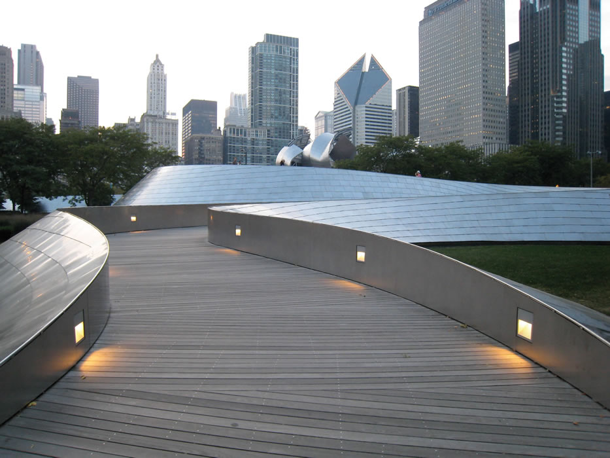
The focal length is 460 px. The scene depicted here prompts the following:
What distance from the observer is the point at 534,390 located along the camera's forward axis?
4.61m

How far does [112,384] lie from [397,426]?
282cm

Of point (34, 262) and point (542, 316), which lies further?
point (34, 262)

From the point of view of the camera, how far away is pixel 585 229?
51.4 ft

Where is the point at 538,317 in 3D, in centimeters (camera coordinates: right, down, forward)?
(264, 100, 520)

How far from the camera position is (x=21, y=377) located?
4020mm

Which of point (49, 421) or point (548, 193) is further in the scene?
point (548, 193)

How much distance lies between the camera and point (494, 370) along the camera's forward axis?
508 cm

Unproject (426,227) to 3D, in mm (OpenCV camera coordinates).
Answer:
(4247, -57, 16031)

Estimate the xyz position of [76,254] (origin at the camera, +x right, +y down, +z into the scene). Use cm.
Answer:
(-437, 48, 877)

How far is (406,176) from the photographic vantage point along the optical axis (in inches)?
1123

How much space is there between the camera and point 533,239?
1552cm

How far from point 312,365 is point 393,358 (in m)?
0.99

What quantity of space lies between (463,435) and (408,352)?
6.31 ft

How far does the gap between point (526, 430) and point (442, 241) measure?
1216 cm

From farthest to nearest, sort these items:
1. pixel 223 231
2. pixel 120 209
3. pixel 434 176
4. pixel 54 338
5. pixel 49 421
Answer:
pixel 434 176 → pixel 120 209 → pixel 223 231 → pixel 54 338 → pixel 49 421

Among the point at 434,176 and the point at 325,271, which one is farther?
the point at 434,176

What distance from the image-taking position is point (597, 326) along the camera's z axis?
24.0ft

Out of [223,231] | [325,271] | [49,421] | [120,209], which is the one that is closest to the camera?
[49,421]

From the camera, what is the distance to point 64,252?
9.59 meters

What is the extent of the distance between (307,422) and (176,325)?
3310mm

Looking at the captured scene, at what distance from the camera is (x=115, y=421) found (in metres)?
3.87

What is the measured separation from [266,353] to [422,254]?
3373 mm
